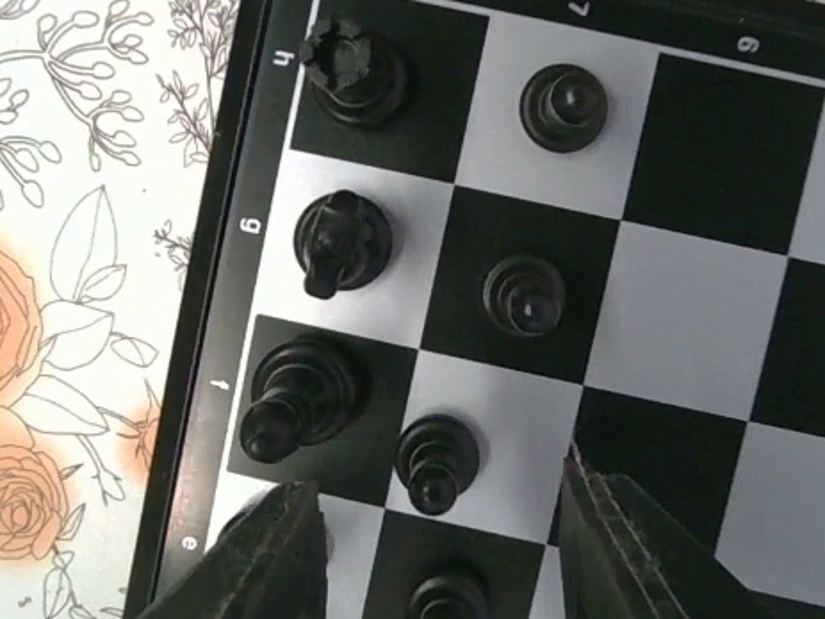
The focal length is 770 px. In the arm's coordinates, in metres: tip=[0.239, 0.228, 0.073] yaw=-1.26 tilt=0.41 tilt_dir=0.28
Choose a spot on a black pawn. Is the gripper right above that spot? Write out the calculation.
Black pawn: at (437, 466)
Going straight down, the gripper lands at: (459, 427)
Offset right in the image: about -0.004 m
Offset up in the image: about -0.005 m
Image right, in the arm's axes = (cos(yaw), sin(yaw)) = (cos(-1.26), sin(-1.26)) = (0.306, -0.952)
Image up, in the arm's axes = (-sin(yaw), cos(yaw)) = (0.952, 0.306)
Move = offset right * image right + offset up * image up = -0.004 * (0.306, -0.952) + (-0.005) * (0.952, 0.306) = (-0.006, 0.002) m
Goal = tip + move = (0.239, 0.228) + (-0.006, 0.002) = (0.233, 0.230) m
Distance to move = sqrt((-0.006)^2 + 0.002^2) = 0.006 m
Lined up (within 0.02 m)? 0.006 < 0.02, so yes
